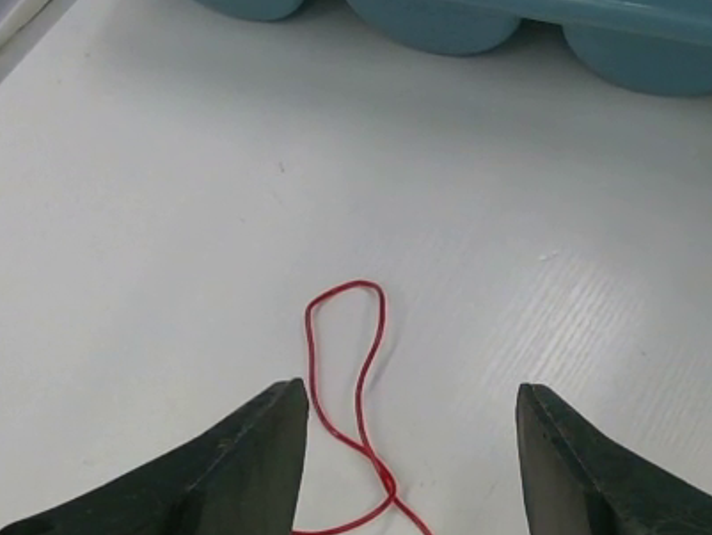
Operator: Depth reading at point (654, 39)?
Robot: about 320 mm
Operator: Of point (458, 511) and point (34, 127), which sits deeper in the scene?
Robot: point (34, 127)
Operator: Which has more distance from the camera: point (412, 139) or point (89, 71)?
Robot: point (89, 71)
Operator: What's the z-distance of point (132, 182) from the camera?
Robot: about 417 mm
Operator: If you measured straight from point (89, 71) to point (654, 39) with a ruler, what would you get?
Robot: about 332 mm
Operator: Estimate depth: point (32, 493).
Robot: about 355 mm
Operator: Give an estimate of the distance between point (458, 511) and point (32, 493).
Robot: about 212 mm
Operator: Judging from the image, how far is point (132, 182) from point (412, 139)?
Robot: about 162 mm
